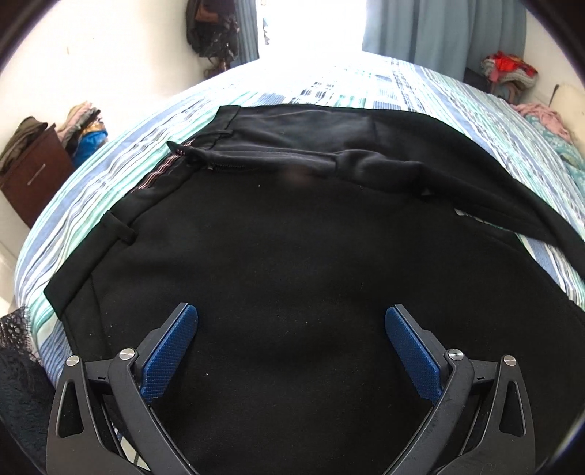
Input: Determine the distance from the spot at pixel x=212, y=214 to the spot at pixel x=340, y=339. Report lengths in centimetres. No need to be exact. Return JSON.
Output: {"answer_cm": 11}
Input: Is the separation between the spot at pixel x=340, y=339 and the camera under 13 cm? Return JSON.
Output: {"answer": true}
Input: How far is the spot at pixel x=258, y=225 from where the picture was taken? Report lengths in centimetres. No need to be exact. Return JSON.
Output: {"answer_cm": 14}
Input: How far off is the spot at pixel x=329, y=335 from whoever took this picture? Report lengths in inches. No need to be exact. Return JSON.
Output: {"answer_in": 4}
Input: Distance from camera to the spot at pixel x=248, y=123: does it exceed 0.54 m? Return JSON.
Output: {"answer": false}
